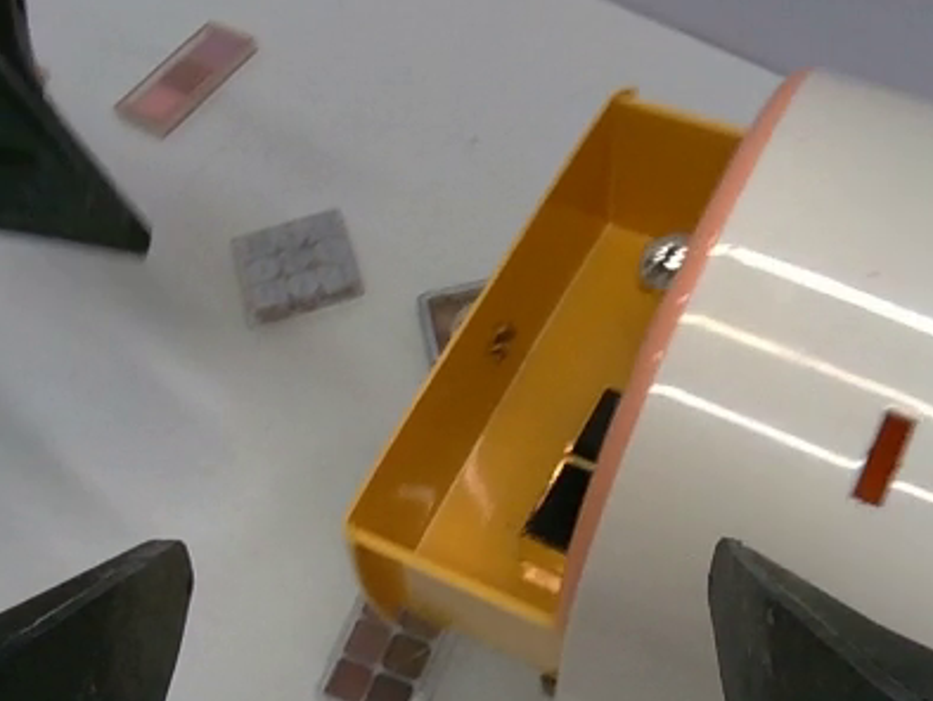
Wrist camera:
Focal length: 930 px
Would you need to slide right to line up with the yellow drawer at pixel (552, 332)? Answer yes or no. Yes
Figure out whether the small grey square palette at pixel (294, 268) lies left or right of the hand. Left
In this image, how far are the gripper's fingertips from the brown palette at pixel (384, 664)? 30.7 cm
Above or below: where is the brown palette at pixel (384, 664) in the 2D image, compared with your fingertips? Below
